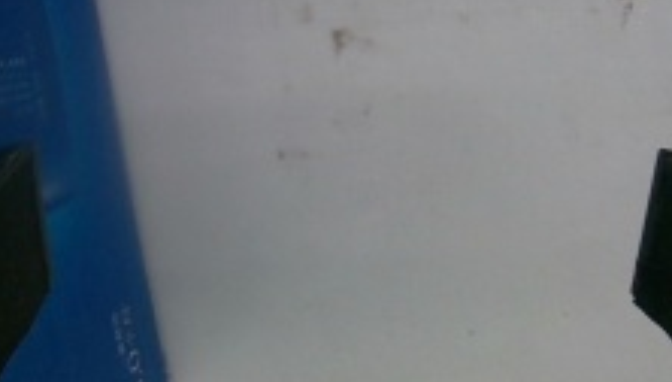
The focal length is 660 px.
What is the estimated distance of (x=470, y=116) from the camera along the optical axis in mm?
219

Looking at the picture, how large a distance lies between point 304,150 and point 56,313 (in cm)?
9.6

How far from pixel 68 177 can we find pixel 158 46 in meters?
0.061

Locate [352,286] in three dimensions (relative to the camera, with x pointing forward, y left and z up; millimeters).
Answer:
(234, -5, -33)

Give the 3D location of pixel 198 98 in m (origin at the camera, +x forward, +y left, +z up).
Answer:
(0.216, 0.047, 0.031)

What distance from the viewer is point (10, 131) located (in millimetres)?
143

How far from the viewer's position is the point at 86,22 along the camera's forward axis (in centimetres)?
19.5

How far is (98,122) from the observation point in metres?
0.197

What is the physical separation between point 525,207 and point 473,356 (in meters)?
0.056

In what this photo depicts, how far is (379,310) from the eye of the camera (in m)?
0.236

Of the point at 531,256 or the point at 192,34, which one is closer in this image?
the point at 192,34

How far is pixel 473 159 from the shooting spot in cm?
22.3

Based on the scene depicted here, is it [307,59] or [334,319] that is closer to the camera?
[307,59]

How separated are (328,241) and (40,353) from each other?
106 millimetres

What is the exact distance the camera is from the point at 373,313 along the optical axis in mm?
236

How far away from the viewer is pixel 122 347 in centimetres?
20.0

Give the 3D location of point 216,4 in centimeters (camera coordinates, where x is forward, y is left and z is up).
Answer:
(20.9, 3.9, 6.1)

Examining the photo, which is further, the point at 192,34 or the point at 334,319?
the point at 334,319

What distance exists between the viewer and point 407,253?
0.231m

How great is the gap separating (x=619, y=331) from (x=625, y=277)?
20 mm

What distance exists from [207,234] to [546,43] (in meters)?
0.129
